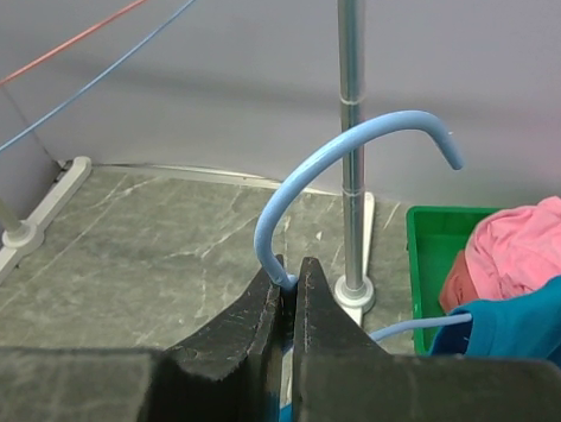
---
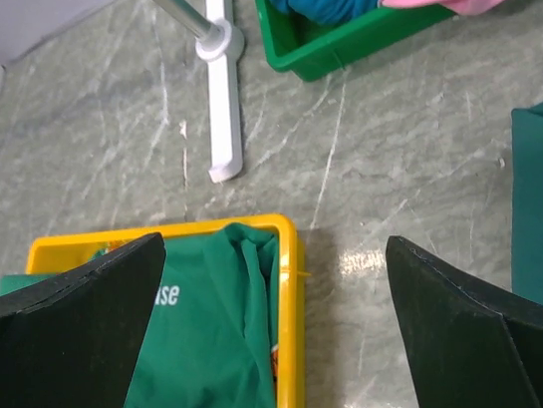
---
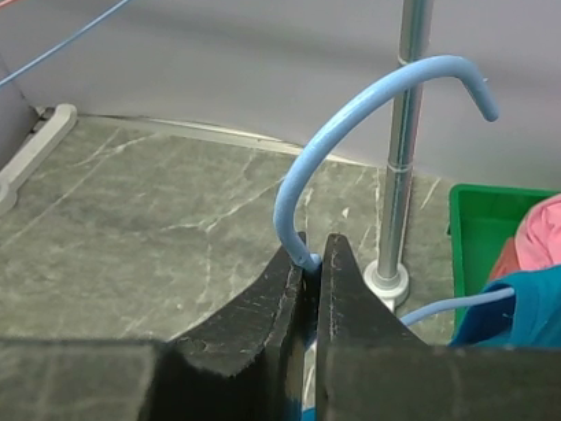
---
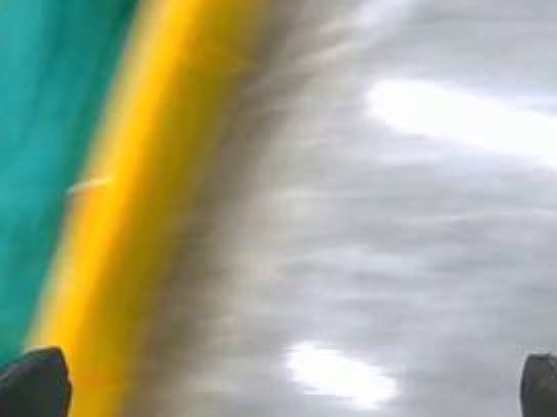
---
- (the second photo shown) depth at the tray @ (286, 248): 33 cm
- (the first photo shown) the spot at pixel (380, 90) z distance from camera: 65 cm
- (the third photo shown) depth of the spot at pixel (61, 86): 89 cm
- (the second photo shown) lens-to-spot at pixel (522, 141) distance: 29 cm
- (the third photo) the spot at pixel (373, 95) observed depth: 10 cm
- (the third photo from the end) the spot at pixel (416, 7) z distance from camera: 32 cm
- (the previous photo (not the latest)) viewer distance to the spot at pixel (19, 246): 77 cm
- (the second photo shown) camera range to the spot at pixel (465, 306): 8 cm
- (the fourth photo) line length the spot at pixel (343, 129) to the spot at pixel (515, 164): 7 cm
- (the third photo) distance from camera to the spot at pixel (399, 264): 68 cm
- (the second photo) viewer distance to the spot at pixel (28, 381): 8 cm
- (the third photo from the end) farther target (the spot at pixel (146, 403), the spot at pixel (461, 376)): the spot at pixel (146, 403)
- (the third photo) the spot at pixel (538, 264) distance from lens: 64 cm
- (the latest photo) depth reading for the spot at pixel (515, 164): 29 cm
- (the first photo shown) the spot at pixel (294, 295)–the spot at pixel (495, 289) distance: 61 cm
